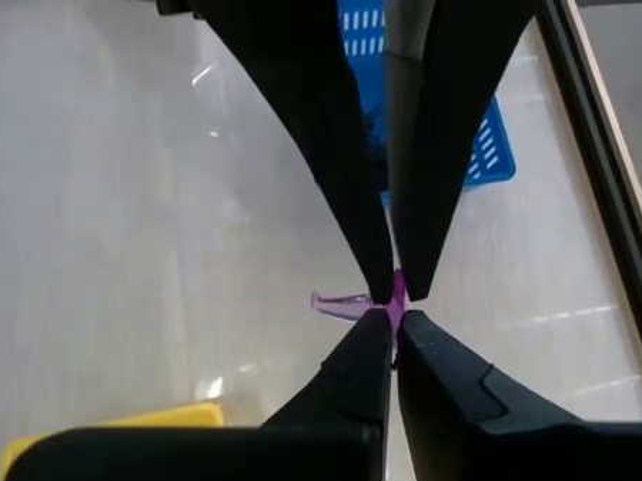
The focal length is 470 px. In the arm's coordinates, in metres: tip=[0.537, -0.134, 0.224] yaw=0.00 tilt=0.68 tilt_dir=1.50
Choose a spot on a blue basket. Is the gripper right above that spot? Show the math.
Blue basket: at (491, 169)
Where the gripper would land: (354, 384)
Error right in the image ~ 0.093 m
Error up in the image ~ 0.142 m
Image right, in the arm's axes = (cos(yaw), sin(yaw)) = (cos(0.00), sin(0.00)) = (1.000, 0.000)
Image up, in the arm's axes = (-sin(yaw), cos(yaw)) = (0.000, 1.000)
Move = error right * image right + error up * image up = 0.093 * (1.000, 0.000) + 0.142 * (0.000, 1.000) = (0.093, 0.142) m
Goal = tip + move = (0.537, -0.134) + (0.093, 0.142) = (0.630, 0.008) m
Distance to move = sqrt(0.093**2 + 0.142**2) = 0.170 m
Lined up (within 0.02 m)? 0.170 >= 0.02, so no
